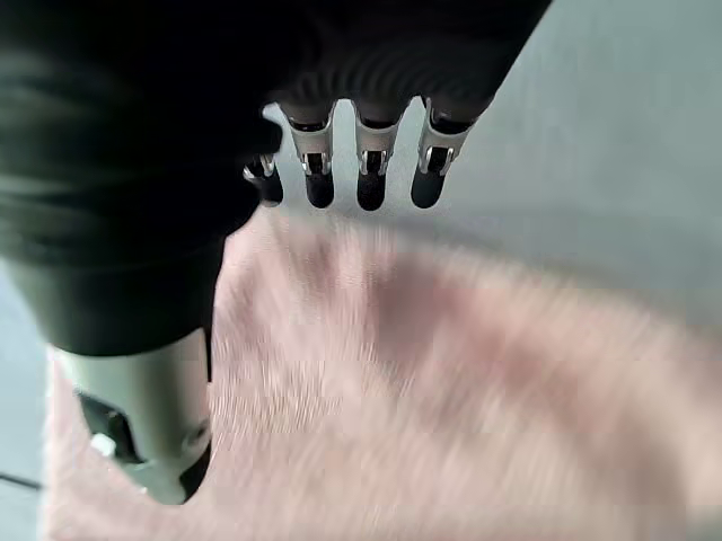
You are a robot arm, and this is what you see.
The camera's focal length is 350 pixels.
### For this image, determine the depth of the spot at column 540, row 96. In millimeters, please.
Roughly 235mm.

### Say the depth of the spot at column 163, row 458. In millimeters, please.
77mm.

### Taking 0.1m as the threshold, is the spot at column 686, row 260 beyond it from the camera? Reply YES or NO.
YES

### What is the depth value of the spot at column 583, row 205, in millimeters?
Estimated at 250mm.

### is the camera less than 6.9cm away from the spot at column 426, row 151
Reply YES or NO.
NO

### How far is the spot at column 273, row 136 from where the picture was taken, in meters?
About 0.069m from the camera.

